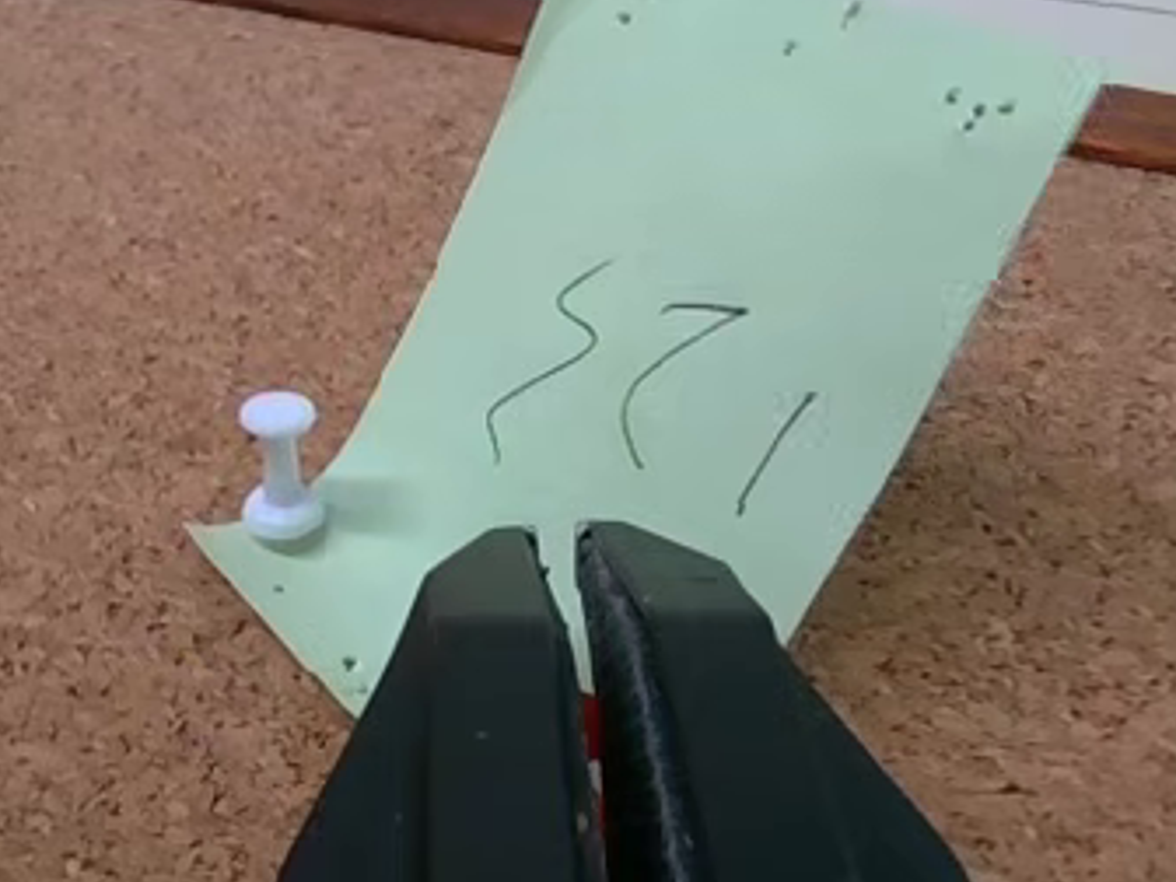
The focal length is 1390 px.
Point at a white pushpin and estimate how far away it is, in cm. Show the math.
Position in the image: (278, 467)
Opposite edges: (279, 392), (284, 539)
Span in the image = √((284 − 279)² + (539 − 392)²) = 147 px
Real span ≈ 1.4 cm
Distance from the camera = focal length × real span / span in the image = 1390 × 1.4 / 147 = 13.2 cm
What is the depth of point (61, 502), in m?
0.14
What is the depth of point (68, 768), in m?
0.11
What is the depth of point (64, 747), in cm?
11.3
